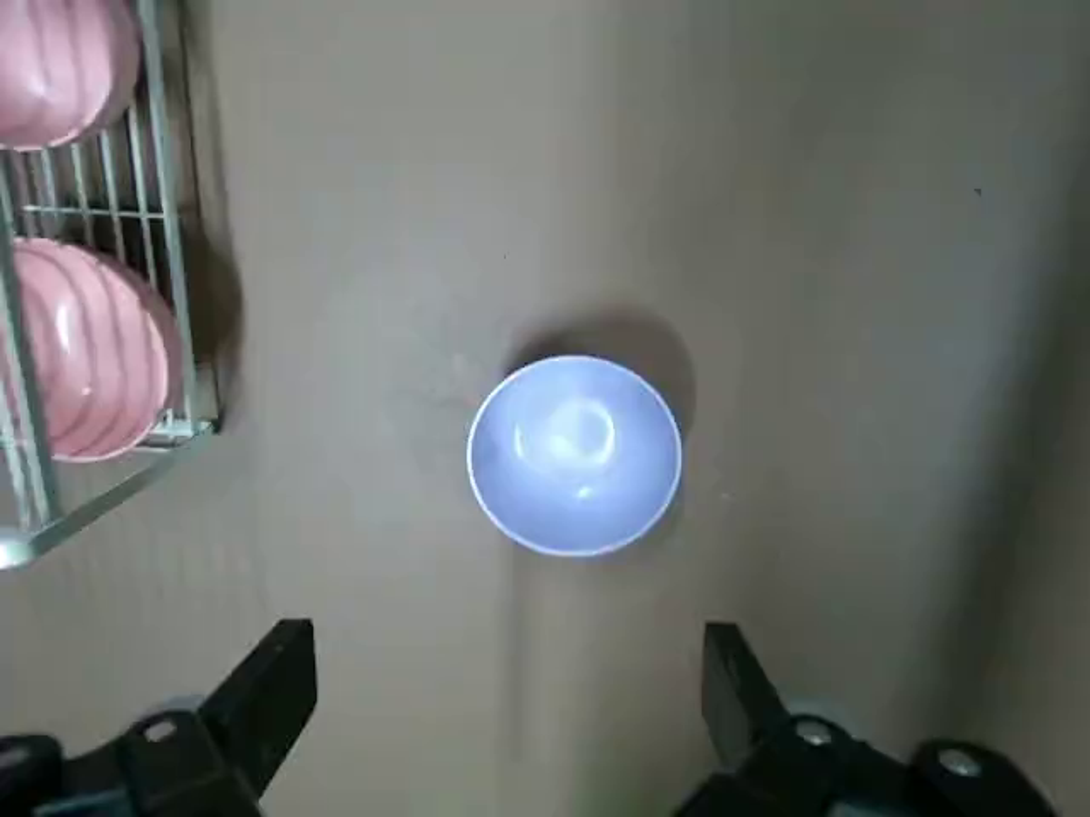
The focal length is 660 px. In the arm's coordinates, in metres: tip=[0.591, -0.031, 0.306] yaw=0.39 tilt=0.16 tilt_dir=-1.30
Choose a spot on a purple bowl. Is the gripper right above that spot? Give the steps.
Purple bowl: pixel (576, 455)
Where the gripper would land: (550, 370)
Offset right in the picture ≈ 0.017 m
Offset up in the picture ≈ -0.064 m
Picture right, in the arm's axes = (cos(yaw), sin(yaw)) = (cos(0.39), sin(0.39)) = (0.925, 0.380)
Picture up, in the arm's axes = (-sin(yaw), cos(yaw)) = (-0.380, 0.925)
Move = offset right * picture right + offset up * picture up = 0.017 * (0.925, 0.380) + (-0.064) * (-0.380, 0.925) = (0.040, -0.053) m
New position = tip + move = (0.591, -0.031) + (0.040, -0.053) = (0.631, -0.084) m
Length of the move = sqrt(0.040^2 + (-0.053)^2) = 0.066 m
Lined up (within 0.02 m)? 0.066 >= 0.02, so no
